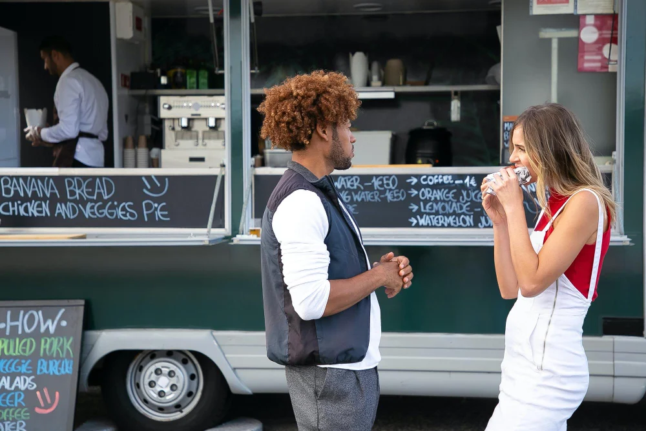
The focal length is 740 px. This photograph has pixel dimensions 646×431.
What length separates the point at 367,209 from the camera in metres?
4.40

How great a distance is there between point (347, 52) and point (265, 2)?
1.01m

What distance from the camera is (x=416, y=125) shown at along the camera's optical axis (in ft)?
23.3

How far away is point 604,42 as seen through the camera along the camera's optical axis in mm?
4230

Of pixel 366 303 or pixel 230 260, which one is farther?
pixel 230 260

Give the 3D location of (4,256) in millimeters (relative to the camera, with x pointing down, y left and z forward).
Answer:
(240, 1851, 4316)

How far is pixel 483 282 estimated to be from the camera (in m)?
4.12

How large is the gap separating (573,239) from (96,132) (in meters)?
4.09

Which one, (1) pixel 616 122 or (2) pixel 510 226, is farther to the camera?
(1) pixel 616 122

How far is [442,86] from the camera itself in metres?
6.51

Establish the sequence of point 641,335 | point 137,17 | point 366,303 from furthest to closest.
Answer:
point 137,17
point 641,335
point 366,303

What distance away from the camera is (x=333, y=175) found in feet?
14.4

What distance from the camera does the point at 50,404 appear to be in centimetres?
420

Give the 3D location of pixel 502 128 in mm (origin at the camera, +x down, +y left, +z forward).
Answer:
(-535, -1113, 4598)

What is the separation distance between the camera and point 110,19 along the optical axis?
6129 mm

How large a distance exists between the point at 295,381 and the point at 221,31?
4681 millimetres

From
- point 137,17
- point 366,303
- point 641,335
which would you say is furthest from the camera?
point 137,17

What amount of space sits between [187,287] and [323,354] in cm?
238

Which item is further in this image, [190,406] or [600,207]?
[190,406]

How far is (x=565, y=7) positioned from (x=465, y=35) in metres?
2.68

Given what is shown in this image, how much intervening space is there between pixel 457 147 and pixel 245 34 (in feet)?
10.6

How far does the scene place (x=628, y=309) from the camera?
13.2 ft

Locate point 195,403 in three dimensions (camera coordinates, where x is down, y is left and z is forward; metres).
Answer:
(1.09, 0.74, 4.32)
